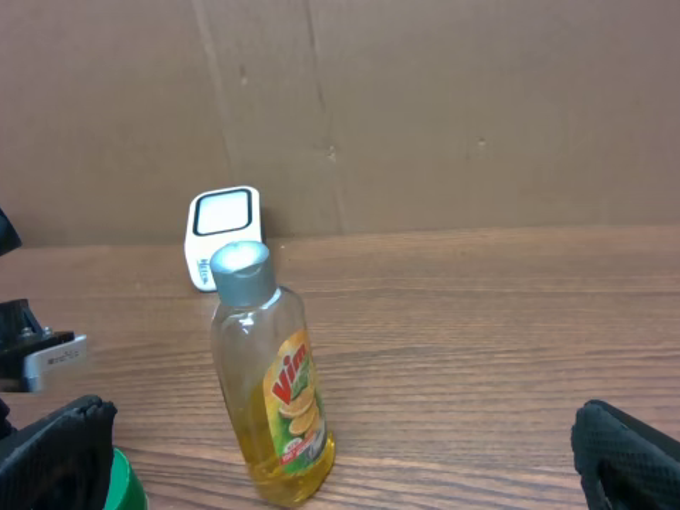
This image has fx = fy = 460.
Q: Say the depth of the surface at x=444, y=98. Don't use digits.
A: fifty-five centimetres
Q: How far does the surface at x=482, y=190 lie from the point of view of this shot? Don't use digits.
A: fifty-nine centimetres
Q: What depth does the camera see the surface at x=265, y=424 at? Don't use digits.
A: twenty-six centimetres
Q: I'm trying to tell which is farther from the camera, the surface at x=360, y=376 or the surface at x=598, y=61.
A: the surface at x=598, y=61
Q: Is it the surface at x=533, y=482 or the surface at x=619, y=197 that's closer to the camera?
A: the surface at x=533, y=482
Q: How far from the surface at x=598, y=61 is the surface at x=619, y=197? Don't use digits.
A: sixteen centimetres
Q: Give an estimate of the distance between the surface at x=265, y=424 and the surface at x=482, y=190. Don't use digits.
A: forty-four centimetres
